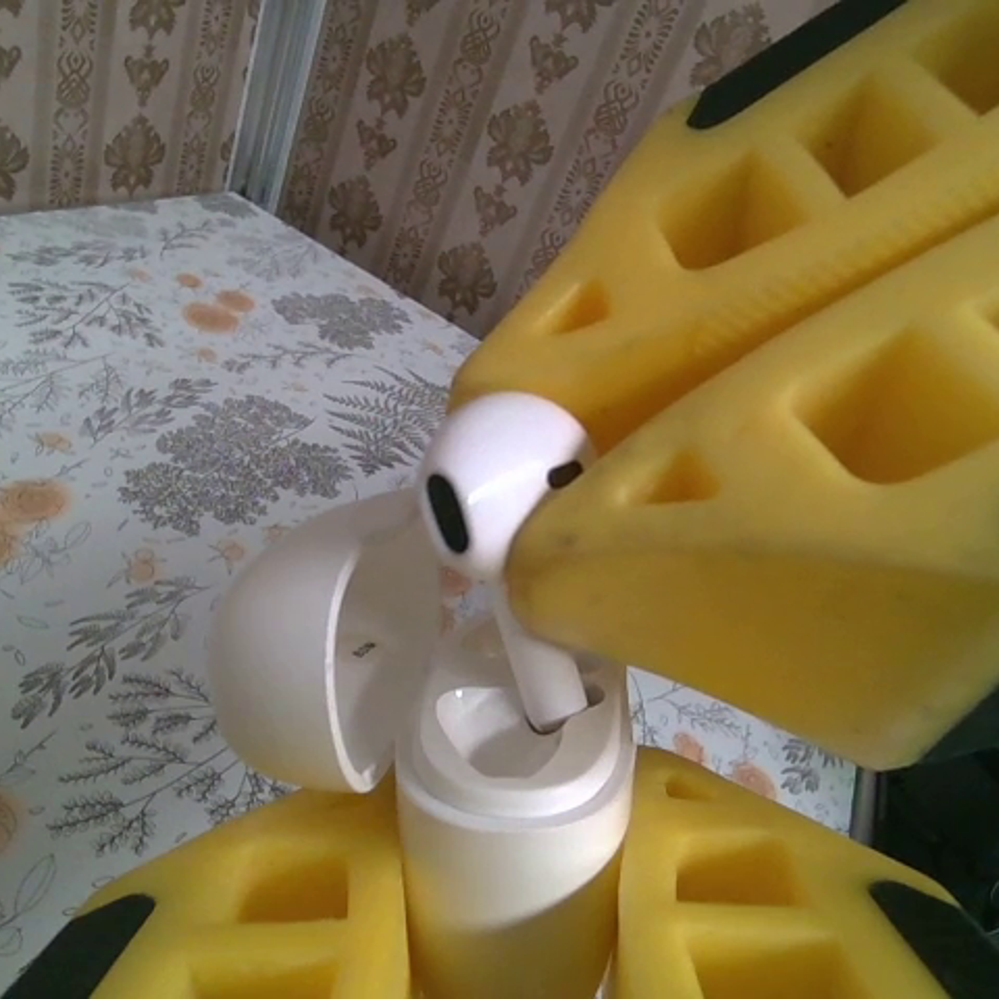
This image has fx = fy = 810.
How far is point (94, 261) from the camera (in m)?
0.60
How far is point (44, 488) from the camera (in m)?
0.41
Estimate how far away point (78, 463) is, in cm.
43.2
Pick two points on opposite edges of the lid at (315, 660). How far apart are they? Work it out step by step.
True span ≈ 2.7 cm
Opposite edges: (277, 777), (370, 497)
Span in the image = √((370 - 277)² + (777 - 497)²) = 295 px
